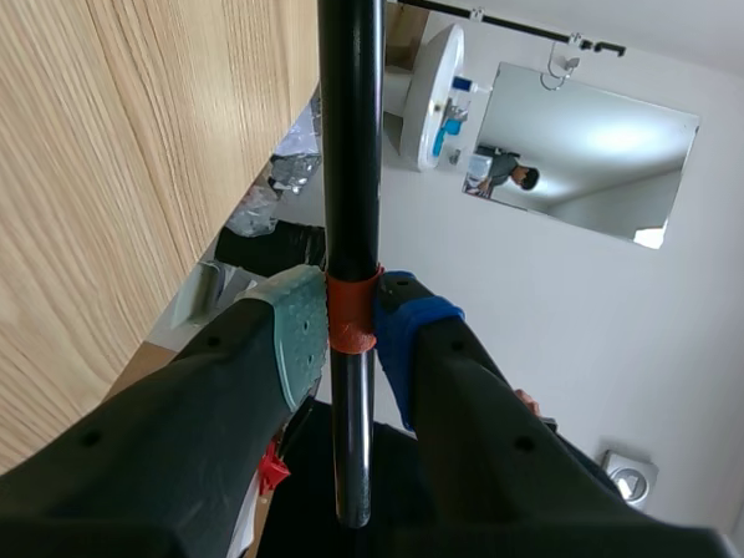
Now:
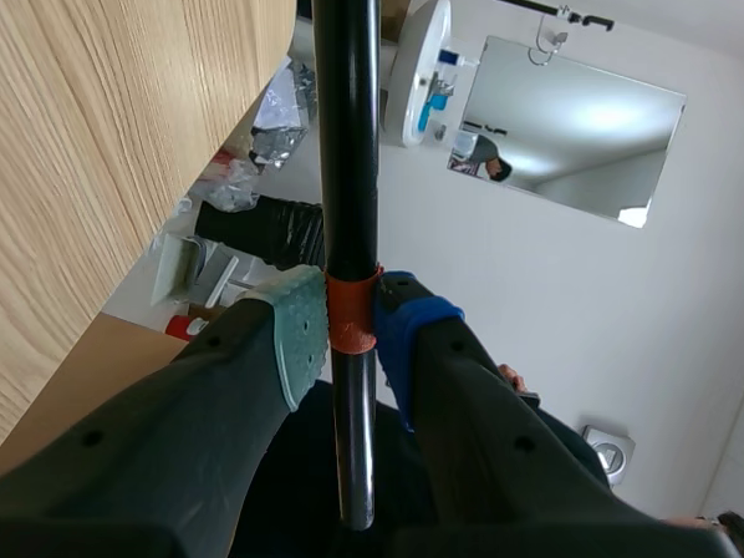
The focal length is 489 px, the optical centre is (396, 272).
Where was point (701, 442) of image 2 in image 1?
[727, 468]
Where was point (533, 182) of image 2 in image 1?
[547, 204]
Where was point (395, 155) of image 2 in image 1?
[409, 179]
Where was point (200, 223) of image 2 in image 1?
[220, 248]
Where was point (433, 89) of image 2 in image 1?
[447, 114]
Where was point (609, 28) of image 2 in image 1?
[620, 53]
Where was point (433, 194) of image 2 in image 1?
[448, 218]
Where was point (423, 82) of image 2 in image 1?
[438, 108]
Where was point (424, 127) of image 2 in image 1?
[439, 152]
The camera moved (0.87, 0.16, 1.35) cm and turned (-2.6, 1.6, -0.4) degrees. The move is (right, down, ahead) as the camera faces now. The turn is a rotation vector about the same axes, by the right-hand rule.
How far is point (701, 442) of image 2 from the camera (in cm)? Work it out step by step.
In image 1: (727, 468)
Lens distortion: small
With the camera's turn undone = (727, 468) rotated by (2.6, -1.6, 0.4) degrees = (701, 442)
Parallax in x = 701 - 701 = 0 px, too small to triangulate
Depth ≈ 220.5 cm
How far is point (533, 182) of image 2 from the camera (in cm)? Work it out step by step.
In image 1: (547, 204)
Lens distortion: small
With the camera's turn undone = (547, 204) rotated by (2.6, -1.6, 0.4) degrees = (534, 183)
Parallax in x = 534 - 533 = 1 px, too small to triangulate
Depth ≈ 217.0 cm
